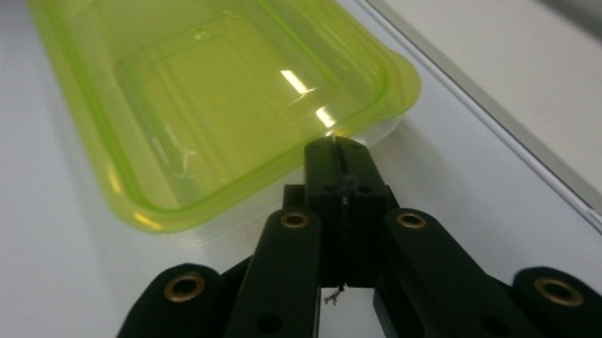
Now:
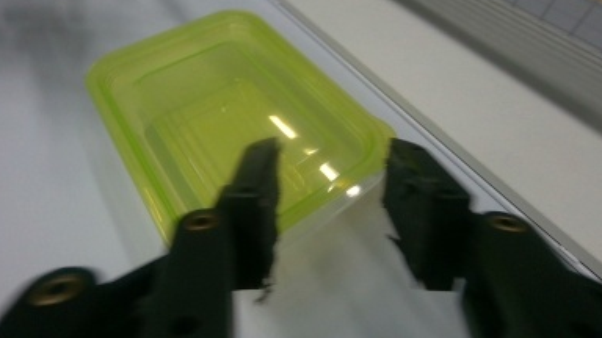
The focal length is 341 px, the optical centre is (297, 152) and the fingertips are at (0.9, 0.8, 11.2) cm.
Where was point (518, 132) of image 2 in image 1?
[551, 71]
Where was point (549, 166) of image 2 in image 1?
[585, 111]
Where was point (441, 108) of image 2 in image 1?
[461, 43]
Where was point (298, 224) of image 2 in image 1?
[281, 180]
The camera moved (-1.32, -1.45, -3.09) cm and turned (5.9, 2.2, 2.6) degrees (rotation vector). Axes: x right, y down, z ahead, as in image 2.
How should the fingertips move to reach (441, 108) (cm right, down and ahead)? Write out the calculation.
Match in image 1: (461, 43)
Lens distortion: small
With the camera's turn undone = (461, 43) rotated by (-5.9, -2.2, -2.6) degrees = (437, 75)
Parallax in y = 75 - 108 = -33 px
Pixels from centre = 75 - 152 = -77 px
Depth = (focal length · move down - pixels from centre · move ahead) / parallax = (341 · (-1.45) - (-77) · (-3.09)) / (-33) = (-494.45 - 237.93) / (-33) = -732.38 / (-33) = 22.2 cm
Right of the camera = (x - centre x) · depth / focal length = (441 - 297) · 22.2 / 341 = 9.4 cm
Down from the camera = (y - centre y) · depth / focal length = (108 - 152) · 22.2 / 341 = -2.9 cm
Offset = (right, down, depth) - fingertips = (9.4, -2.9, 22.2) - (0.9, 0.8, 11.2) = (8.5, -3.7, 11.0) cm
Is that point where the fingertips would close? no
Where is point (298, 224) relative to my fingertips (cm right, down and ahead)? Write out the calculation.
Match in image 1: (281, 180)
Lens distortion: small
With the camera's turn undone = (281, 180) rotated by (-5.9, -2.2, -2.6) degrees = (270, 217)
Parallax in x = 270 - 298 = -28 px
Pixels from centre = 270 - 297 = -27 px
Depth = (focal length · move right - pixels from centre · move ahead) / parallax = (341 · (-1.32) - (-27) · (-3.09)) / (-28) = (-450.12 - 83.43) / (-28) = -533.55 / (-28) = 19.1 cm
Right of the camera = (x - centre x) · depth / focal length = (298 - 297) · 19.1 / 341 = 0.1 cm
Down from the camera = (y - centre y) · depth / focal length = (224 - 152) · 19.1 / 341 = 4.0 cm
Offset = (right, down, depth) - fingertips = (0.1, 4.0, 19.1) - (0.9, 0.8, 11.2) = (-0.8, 3.2, 7.9) cm
Is that point where the fingertips would close? no
